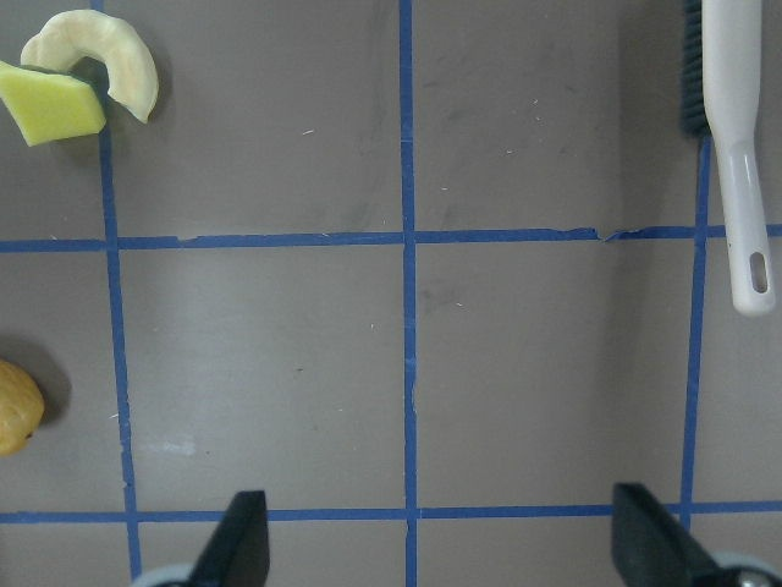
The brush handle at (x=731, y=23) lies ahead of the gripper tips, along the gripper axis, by 25.0 cm.
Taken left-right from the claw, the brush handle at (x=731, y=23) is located 21.6 cm right.
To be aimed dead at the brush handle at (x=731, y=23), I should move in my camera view up.
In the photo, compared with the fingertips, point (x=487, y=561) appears lower.
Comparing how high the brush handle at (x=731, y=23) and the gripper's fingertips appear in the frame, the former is higher.
